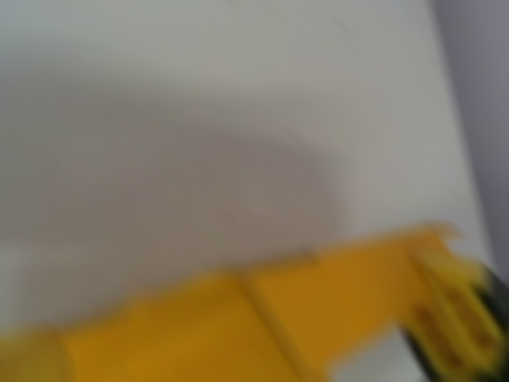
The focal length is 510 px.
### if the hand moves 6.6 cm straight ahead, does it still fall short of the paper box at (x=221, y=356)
yes

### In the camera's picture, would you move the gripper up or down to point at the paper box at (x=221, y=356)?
down

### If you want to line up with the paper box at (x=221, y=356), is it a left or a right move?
left

